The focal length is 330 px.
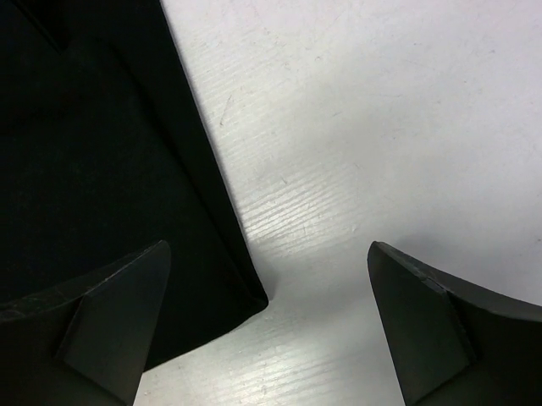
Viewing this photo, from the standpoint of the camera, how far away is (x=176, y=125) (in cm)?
22.1

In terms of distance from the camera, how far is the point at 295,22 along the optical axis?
21.1 centimetres

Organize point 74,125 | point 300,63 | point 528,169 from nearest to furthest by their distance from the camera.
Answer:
point 528,169
point 300,63
point 74,125

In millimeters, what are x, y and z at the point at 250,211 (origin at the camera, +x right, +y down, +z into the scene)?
(-12, 6, 204)

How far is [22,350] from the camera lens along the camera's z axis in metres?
0.063

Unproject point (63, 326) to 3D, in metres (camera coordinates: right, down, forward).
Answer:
(-0.047, 0.029, 0.075)

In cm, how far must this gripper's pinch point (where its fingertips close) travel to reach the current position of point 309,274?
5.4

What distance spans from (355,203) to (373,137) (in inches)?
1.55

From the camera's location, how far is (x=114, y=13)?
0.804 feet

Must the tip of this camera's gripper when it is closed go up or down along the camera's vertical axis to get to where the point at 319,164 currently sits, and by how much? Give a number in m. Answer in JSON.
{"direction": "up", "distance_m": 0.041}

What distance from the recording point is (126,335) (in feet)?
0.347

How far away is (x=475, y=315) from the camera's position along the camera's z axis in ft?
0.227

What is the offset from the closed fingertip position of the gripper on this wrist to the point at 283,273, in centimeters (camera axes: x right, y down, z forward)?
(1.1, 2.3, 4.6)

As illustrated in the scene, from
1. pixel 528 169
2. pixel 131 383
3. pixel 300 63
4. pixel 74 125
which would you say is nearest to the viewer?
pixel 131 383

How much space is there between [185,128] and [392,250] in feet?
0.504

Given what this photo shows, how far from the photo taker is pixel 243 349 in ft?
0.642

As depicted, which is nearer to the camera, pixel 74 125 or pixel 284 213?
pixel 284 213

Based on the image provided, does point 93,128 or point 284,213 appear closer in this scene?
point 284,213

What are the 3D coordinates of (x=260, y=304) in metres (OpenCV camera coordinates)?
(-0.005, 0.060, 0.193)

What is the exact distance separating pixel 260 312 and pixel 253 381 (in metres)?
0.039

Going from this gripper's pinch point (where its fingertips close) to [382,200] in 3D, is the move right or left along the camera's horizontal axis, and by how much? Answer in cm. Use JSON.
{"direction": "right", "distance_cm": 6.6}

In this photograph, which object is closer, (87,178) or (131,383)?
(131,383)

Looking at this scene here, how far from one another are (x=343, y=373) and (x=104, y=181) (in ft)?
0.641

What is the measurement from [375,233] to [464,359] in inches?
4.49

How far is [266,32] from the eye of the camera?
0.706ft

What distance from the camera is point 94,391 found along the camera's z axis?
88 millimetres

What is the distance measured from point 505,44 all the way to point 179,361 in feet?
0.859
